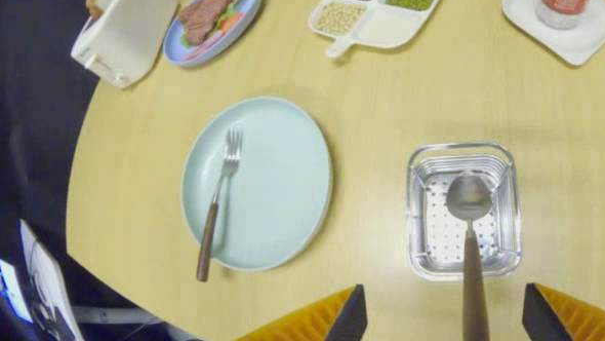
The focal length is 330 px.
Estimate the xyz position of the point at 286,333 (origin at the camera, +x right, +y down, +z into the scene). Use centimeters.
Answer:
(-1.3, 6.6, 10.8)

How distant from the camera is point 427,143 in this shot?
0.315 metres

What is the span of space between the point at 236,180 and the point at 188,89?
0.218 m

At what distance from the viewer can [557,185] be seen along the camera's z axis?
9.58 inches

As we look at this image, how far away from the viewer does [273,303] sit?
0.350 metres

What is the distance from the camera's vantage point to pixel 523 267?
9.54 inches

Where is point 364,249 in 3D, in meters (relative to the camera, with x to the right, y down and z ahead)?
(0.057, 0.089, 0.319)

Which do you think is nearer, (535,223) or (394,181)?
(535,223)

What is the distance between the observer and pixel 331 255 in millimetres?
332

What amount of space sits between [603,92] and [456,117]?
0.176m

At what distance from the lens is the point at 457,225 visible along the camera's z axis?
0.886ft

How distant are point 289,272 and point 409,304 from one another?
0.431 ft

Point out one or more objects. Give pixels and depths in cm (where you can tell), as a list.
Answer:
- wooden-handled fork [218, 201]: 40.4 cm
- square wire cutlery holder [438, 232]
- food plate [212, 21]: 50.5 cm
- divided tray [378, 8]: 37.4 cm
- coaster [561, 27]: 25.8 cm
- tabletop [505, 82]: 29.3 cm

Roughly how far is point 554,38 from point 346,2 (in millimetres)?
281

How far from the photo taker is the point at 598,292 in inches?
7.76

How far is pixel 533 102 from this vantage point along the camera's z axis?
0.273m

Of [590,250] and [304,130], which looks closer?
[590,250]

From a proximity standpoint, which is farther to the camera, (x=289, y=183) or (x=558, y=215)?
(x=289, y=183)
